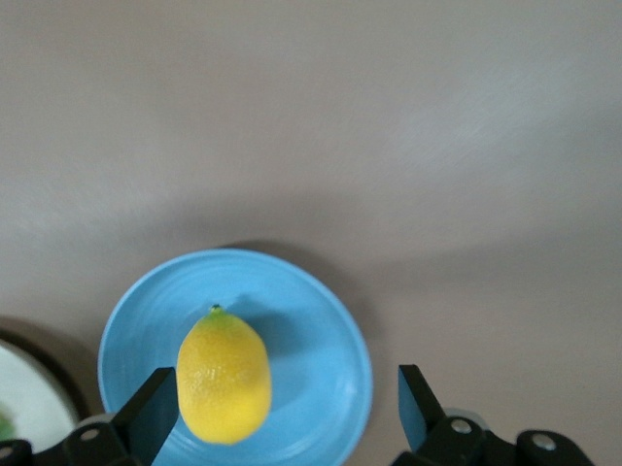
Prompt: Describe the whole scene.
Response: A yellow lemon with a greenish tip rests on a round blue plate on a plain greyish-beige surface. The two black fingers of a gripper reach in from the bottom edge, one of them overlapping the plate. Part of a round white object with a green patch shows at the lower left.

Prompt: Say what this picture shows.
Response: A robot gripper's open fingers are near a lemon sitting on a blue plate, with part of a white round object off to the left.

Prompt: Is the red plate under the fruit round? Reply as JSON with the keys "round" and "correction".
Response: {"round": true, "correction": "The plate under the fruit is blue, not red."}

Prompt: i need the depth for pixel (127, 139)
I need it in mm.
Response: 276 mm

